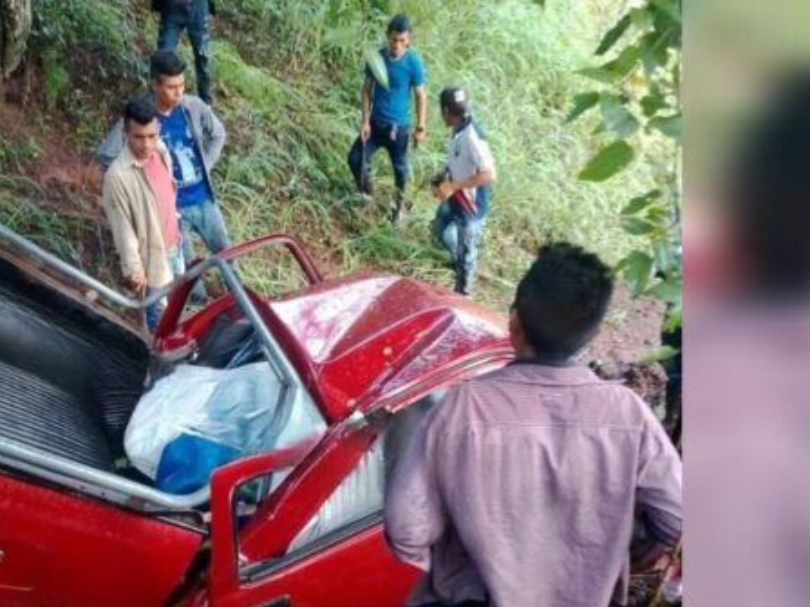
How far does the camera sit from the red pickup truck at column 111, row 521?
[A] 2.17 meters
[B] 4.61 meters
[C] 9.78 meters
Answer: [B]
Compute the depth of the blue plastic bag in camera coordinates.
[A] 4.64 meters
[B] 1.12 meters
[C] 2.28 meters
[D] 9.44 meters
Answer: [A]
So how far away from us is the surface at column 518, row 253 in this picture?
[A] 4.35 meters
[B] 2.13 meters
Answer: [A]
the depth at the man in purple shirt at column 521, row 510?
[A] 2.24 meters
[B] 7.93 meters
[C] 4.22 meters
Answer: [C]
